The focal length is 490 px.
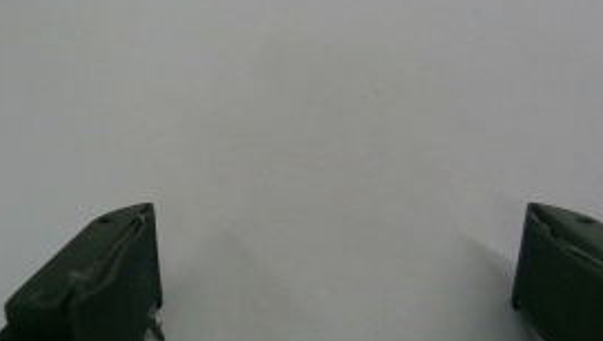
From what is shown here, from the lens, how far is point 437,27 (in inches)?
5.83

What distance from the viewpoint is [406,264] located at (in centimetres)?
10.7

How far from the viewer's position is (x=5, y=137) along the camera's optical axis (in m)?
0.126

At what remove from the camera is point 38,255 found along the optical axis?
0.354 ft

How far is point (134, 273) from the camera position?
77 mm

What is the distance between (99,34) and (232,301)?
0.093 metres

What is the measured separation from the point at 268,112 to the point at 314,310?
0.055 meters

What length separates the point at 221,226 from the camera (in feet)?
0.368

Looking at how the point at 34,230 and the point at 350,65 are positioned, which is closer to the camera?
the point at 34,230

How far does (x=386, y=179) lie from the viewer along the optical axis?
0.391ft

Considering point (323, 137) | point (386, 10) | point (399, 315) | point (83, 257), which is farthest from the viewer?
point (386, 10)

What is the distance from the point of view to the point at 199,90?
0.134 metres

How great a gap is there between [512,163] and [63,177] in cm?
11.2

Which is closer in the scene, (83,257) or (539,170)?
(83,257)

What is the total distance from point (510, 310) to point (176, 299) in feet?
0.235

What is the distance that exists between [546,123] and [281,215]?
7.4 cm

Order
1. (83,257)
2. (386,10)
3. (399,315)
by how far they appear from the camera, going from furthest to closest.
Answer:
(386,10)
(399,315)
(83,257)

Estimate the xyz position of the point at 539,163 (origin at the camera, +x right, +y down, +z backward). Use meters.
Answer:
(0.060, -0.002, -0.122)

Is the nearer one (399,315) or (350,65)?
(399,315)

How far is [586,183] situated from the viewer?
11.9 centimetres

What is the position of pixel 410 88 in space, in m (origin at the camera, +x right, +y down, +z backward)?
(0.030, -0.022, -0.135)

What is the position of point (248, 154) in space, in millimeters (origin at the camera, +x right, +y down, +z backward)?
(-13, -4, -123)

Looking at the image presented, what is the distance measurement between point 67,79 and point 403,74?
0.094 metres
